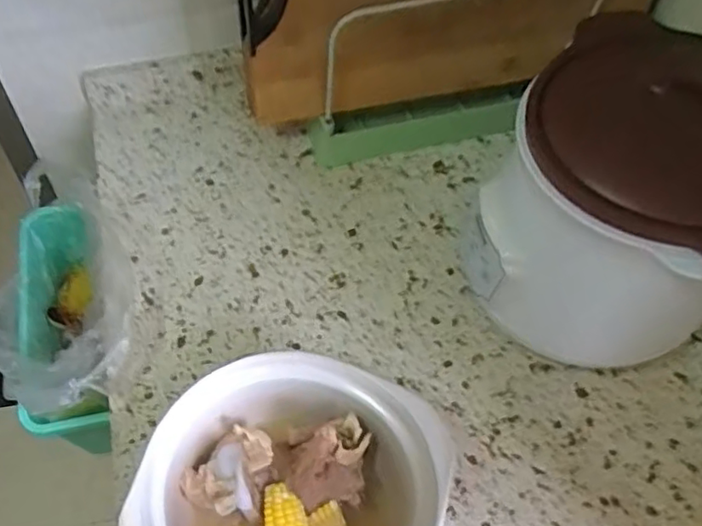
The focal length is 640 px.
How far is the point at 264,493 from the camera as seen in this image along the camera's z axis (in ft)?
1.58

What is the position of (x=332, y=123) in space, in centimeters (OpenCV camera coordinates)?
(-2.5, -14.2, 71.4)

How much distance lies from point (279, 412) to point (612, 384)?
11.93 inches

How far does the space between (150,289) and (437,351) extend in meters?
0.29

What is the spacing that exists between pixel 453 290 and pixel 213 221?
0.26 m

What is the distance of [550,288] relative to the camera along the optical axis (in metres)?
0.54

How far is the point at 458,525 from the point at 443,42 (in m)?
0.46

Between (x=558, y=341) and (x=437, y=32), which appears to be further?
(x=437, y=32)

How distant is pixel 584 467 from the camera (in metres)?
0.56

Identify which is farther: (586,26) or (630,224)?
(586,26)

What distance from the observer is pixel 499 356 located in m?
0.61

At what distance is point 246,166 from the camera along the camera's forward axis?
74.2 cm

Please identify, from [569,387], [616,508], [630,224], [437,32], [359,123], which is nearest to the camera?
[630,224]

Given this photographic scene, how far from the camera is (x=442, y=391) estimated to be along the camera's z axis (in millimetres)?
592

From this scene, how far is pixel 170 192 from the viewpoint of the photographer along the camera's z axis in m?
0.70

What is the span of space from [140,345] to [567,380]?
396 millimetres

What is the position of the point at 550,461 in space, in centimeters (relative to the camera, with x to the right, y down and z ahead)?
(16.7, 17.3, 55.9)

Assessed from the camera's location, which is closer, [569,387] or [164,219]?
[569,387]

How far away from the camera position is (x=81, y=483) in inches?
48.03

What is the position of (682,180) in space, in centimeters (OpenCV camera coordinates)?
(20.7, -4.7, 46.0)

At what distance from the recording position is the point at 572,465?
55.8 cm

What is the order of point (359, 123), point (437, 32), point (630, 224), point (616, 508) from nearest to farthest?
point (630, 224), point (616, 508), point (437, 32), point (359, 123)

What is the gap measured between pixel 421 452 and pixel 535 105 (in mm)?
268
